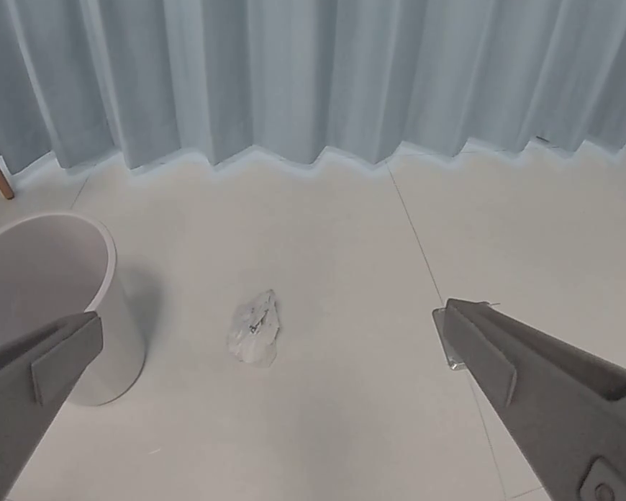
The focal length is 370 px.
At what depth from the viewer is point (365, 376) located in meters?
0.606

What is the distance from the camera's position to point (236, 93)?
79.4 cm

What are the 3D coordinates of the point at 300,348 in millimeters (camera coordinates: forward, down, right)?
(635, 162, -19)

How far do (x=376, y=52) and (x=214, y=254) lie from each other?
0.548 m

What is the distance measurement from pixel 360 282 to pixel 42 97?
81.1 centimetres

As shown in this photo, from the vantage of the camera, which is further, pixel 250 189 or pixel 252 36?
pixel 250 189

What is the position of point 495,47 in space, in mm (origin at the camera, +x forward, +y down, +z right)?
(737, -443, 442)

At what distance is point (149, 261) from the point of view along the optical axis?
0.725 m

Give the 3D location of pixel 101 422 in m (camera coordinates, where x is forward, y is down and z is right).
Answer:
(0.521, 0.282, -0.308)

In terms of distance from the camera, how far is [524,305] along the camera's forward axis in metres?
0.687

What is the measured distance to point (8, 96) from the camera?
69.4 cm

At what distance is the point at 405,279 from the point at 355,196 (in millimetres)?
247

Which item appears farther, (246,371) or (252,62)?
(252,62)

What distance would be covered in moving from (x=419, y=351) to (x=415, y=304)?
93 millimetres

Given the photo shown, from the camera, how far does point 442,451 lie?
53.0cm

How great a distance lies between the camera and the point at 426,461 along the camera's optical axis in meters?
0.522

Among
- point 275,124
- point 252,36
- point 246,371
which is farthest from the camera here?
point 275,124

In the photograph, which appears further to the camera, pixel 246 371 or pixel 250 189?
pixel 250 189

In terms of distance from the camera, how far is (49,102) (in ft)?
2.278

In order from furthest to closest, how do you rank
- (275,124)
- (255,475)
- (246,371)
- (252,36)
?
(275,124) > (252,36) > (246,371) > (255,475)

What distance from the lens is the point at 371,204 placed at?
2.808 ft

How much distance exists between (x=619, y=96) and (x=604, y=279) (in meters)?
0.560

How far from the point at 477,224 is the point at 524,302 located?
0.210m
